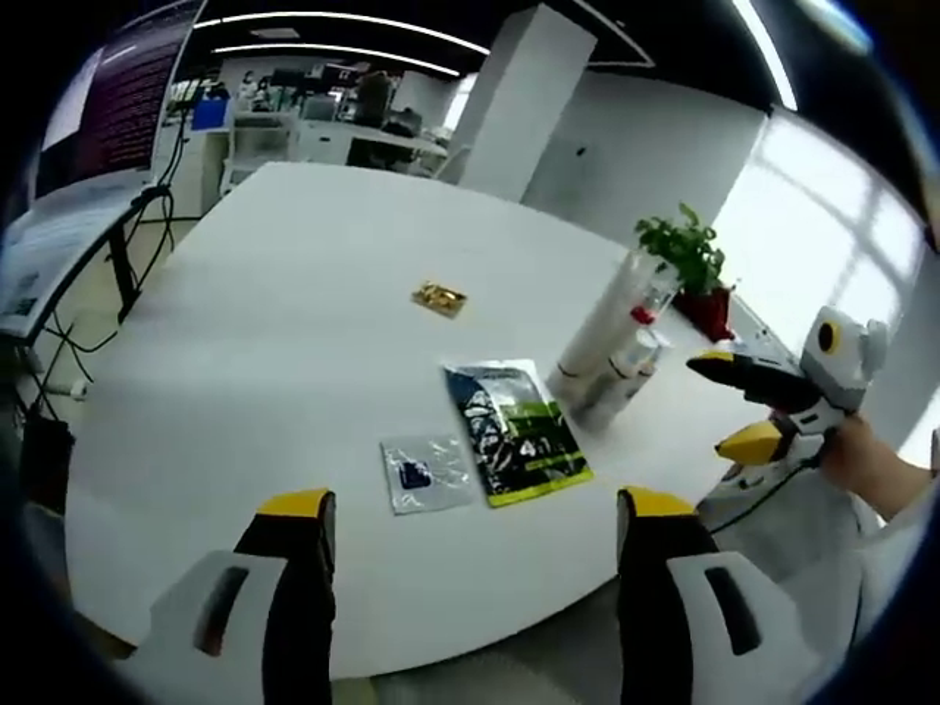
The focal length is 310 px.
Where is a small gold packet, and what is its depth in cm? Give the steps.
Pixel: (438, 298)
Edge pixels: (418, 291), (461, 307)
Span in the image = √((461 - 418)² + (307 - 291)²) = 46 px
Physical span ≈ 6.4 cm
Depth = focal length × physical span / span in the image = 310 × 6.4 / 46 = 43.1 cm
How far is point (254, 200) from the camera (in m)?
0.474
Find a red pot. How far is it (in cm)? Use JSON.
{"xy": [707, 310], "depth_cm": 88.8}
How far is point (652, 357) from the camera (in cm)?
28.8
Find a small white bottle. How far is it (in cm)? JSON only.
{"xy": [604, 389], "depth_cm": 29.4}
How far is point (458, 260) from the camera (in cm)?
53.5
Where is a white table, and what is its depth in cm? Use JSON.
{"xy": [279, 309], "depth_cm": 29.4}
